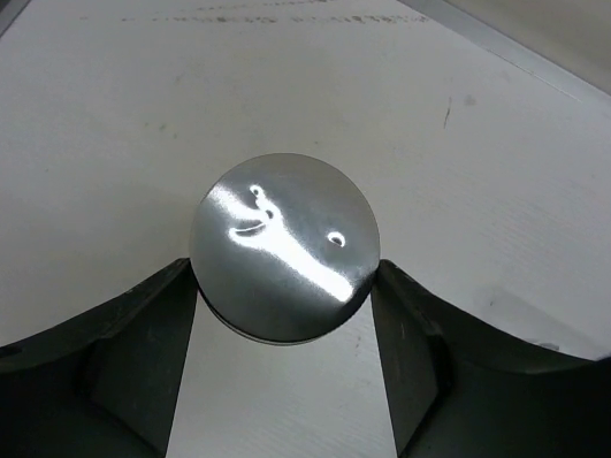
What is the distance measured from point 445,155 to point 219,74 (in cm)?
16.9

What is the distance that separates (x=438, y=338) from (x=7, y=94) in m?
0.319

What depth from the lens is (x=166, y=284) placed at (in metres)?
0.117

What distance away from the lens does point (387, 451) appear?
0.278 metres

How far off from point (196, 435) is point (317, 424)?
2.86 inches

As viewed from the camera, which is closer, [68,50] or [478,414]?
[478,414]

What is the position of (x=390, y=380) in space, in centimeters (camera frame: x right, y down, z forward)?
(2.3, 4.1, 12.3)

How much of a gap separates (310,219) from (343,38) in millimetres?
234

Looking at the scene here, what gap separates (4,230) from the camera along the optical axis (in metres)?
0.272

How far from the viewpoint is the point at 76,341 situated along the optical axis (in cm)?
8.0

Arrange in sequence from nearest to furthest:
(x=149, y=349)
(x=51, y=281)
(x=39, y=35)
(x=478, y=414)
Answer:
1. (x=478, y=414)
2. (x=149, y=349)
3. (x=51, y=281)
4. (x=39, y=35)

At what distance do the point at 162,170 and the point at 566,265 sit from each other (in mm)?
284

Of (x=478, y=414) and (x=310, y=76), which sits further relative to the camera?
(x=310, y=76)

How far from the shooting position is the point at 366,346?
0.943 feet

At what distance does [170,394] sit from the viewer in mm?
122

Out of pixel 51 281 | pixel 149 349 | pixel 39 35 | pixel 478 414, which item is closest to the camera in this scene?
pixel 478 414

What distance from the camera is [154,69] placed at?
11.88 inches

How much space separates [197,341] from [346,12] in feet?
0.837

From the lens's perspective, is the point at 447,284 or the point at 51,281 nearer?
the point at 51,281

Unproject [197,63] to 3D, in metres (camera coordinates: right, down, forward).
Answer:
(-0.075, -0.114, 0.306)

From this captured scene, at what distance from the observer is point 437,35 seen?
1.098 ft

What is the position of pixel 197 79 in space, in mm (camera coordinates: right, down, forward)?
(-74, -102, 304)

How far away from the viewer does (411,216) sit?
1.005ft
